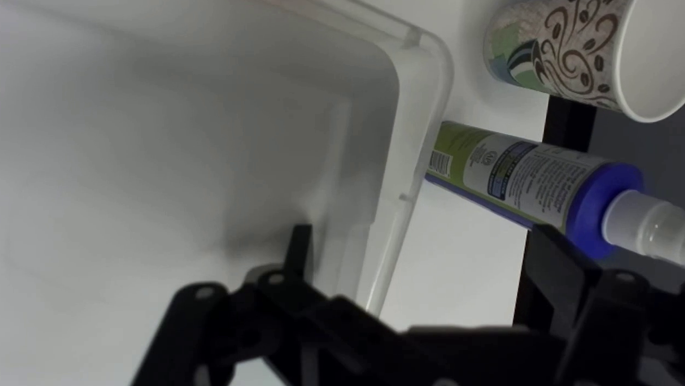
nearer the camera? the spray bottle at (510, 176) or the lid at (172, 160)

the lid

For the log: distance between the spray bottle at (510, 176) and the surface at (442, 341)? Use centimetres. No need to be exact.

16 cm

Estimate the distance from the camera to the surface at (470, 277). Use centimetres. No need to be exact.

37 cm

